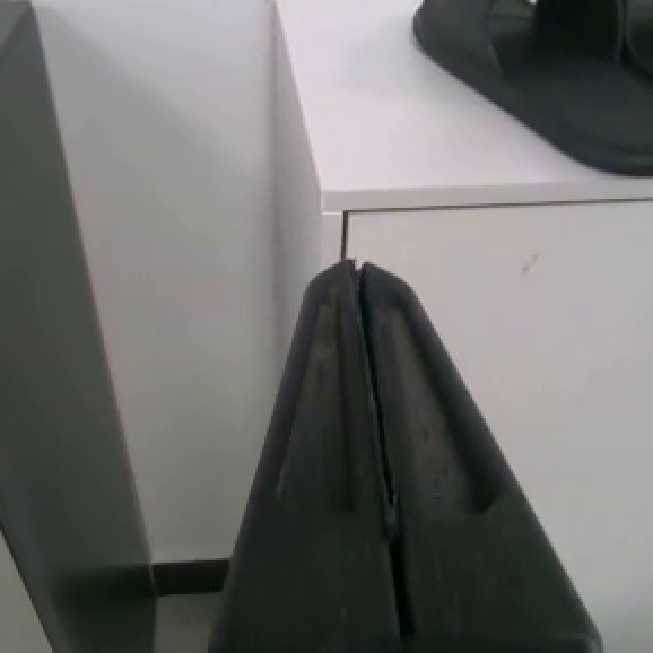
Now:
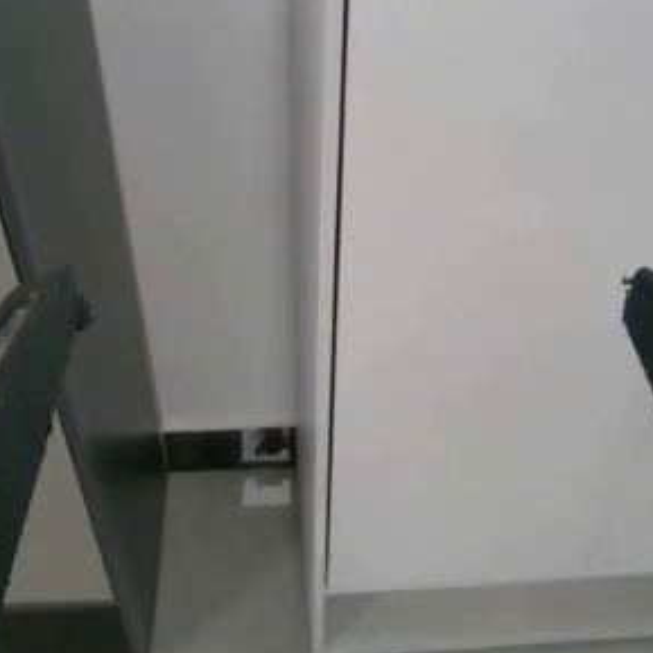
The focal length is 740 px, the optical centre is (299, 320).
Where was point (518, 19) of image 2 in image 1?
[502, 366]
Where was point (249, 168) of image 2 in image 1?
[236, 345]
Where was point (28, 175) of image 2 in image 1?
[23, 471]
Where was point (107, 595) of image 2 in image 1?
out of view
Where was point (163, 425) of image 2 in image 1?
[153, 558]
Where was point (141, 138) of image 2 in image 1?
[128, 324]
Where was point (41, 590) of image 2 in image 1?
out of view
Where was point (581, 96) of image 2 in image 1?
[563, 414]
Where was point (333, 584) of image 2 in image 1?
out of view
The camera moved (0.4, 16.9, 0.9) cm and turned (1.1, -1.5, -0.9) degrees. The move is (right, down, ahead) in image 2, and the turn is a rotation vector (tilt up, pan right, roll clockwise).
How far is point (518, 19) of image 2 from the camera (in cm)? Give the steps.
Same point in image 1: (502, 366)
Lens distortion: small
Without the rotation = (502, 366) rotated by (-1.1, 1.5, 0.9) degrees = (522, 384)
Shift in y = 384 - 19 = 365 px
Pixels from centre = 384 - 320 = 64 px
Depth = (focal length * move down - pixels from centre * move ahead) / shift = (740 * 16.9 - 64 * 0.9) / 365 = (12506 - 57.6) / 365 = 12448.4 / 365 = 34.1 cm
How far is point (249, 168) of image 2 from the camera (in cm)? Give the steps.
Same point in image 1: (236, 345)
Lens distortion: small
Without the rotation = (236, 345) rotated by (-1.1, 1.5, 0.9) degrees = (255, 358)
Shift in y = 358 - 168 = 190 px
Pixels from centre = 358 - 320 = 38 px
Depth = (focal length * move down - pixels from centre * move ahead) / shift = (740 * 16.9 - 38 * 0.9) / 190 = (12506 - 34.2) / 190 = 12471.8 / 190 = 65.6 cm
